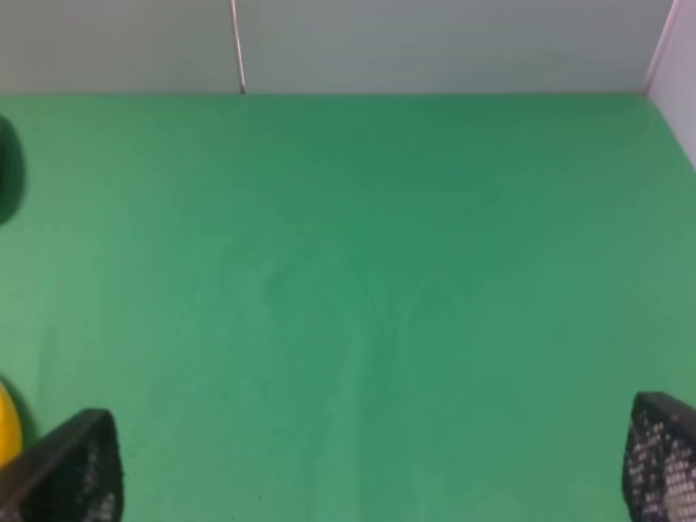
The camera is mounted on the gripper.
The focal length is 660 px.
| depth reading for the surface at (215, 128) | 61.6 centimetres. |
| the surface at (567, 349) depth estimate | 45.1 centimetres. |
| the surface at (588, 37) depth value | 63.2 centimetres. |
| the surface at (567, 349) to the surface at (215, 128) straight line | 36.7 centimetres. |
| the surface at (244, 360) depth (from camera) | 43.8 centimetres. |
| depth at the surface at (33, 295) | 47.1 centimetres. |
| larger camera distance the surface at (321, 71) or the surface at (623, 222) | The surface at (321, 71). |
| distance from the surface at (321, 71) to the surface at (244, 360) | 33.0 centimetres. |
